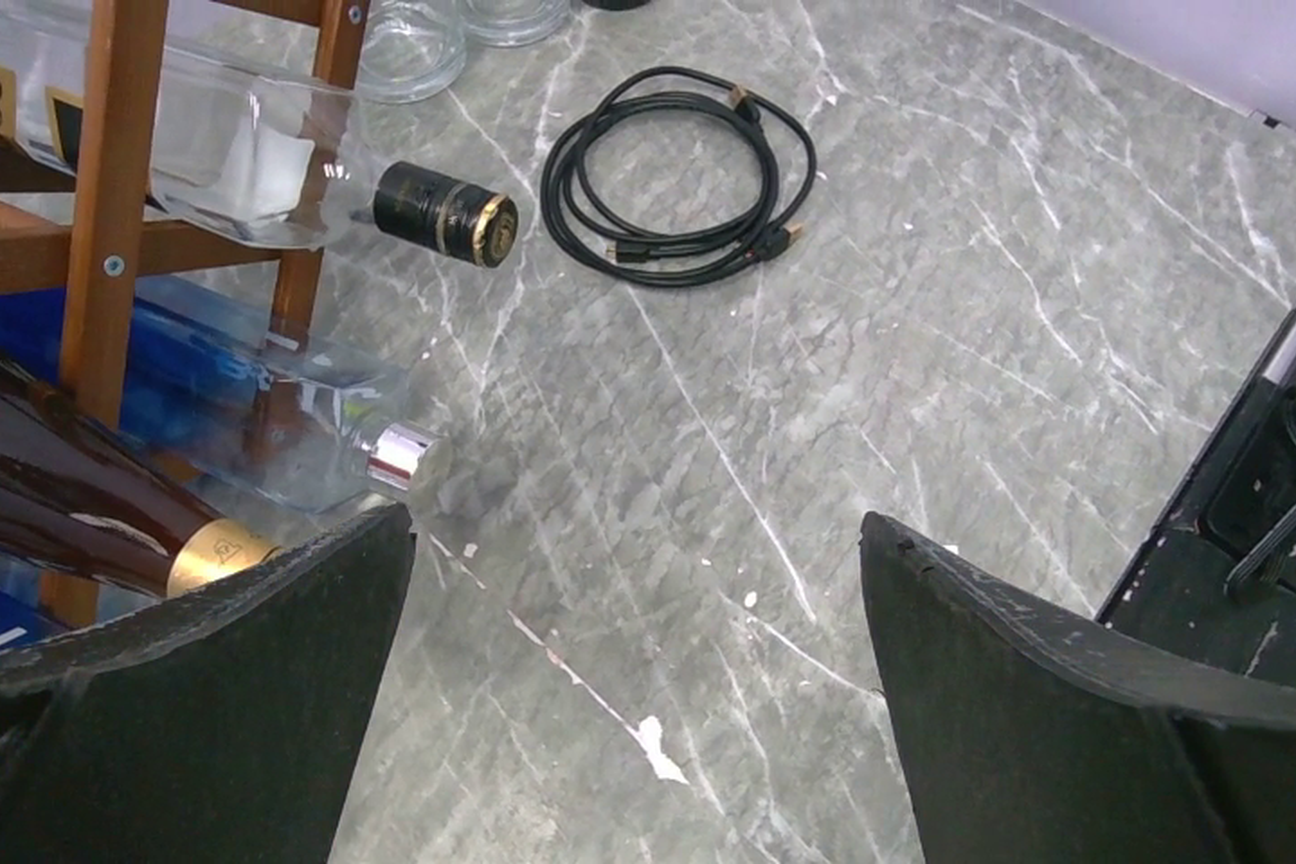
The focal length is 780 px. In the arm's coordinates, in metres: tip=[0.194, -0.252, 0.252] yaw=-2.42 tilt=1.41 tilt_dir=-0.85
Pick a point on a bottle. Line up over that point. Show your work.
Bottle: pixel (29, 486)
Spot straight below the gripper: (635, 733)
Error right in the picture ≈ -0.191 m
Error up in the picture ≈ 0.044 m
Picture right, in the arm's axes = (cos(yaw), sin(yaw)) = (cos(-2.42), sin(-2.42)) = (-0.751, -0.661)
Picture up, in the arm's axes = (-sin(yaw), cos(yaw)) = (0.661, -0.751)
Move = error right * picture right + error up * picture up = -0.191 * (-0.751, -0.661) + 0.044 * (0.661, -0.751) = (0.173, 0.093) m
Goal = tip + move = (0.194, -0.252) + (0.173, 0.093) = (0.367, -0.159) m
Distance to move = sqrt(0.173^2 + 0.093^2) = 0.196 m
Already lined up (within 0.02 m)? 0.196 >= 0.02, so no
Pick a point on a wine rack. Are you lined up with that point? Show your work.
Wine rack: pixel (18, 252)
Spot straight below the gripper: (635, 733)
Error right in the picture ≈ -0.207 m
Error up in the picture ≈ 0.117 m
Picture right, in the arm's axes = (cos(yaw), sin(yaw)) = (cos(-2.42), sin(-2.42)) = (-0.751, -0.661)
Picture up, in the arm's axes = (-sin(yaw), cos(yaw)) = (0.661, -0.751)
Move = error right * picture right + error up * picture up = -0.207 * (-0.751, -0.661) + 0.117 * (0.661, -0.751) = (0.233, 0.049) m
Goal = tip + move = (0.194, -0.252) + (0.233, 0.049) = (0.427, -0.203) m
Distance to move = sqrt(0.233^2 + 0.049^2) = 0.238 m
Lined up (within 0.02 m)? 0.238 >= 0.02, so no
